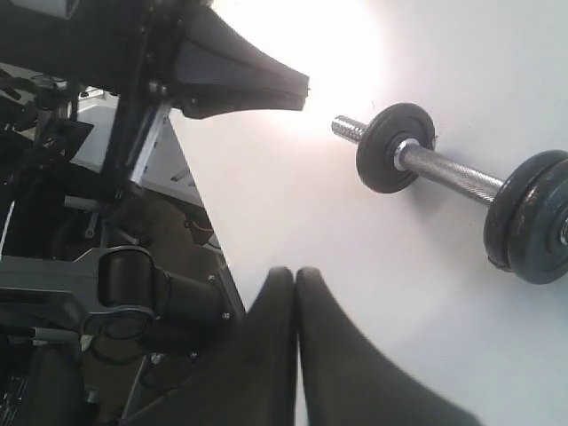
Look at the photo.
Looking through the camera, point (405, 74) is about 56 cm away.
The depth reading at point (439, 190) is 44 cm.
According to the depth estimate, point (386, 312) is 43 cm from the camera.
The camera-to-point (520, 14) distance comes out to 48 cm.
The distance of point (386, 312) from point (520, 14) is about 35 cm.
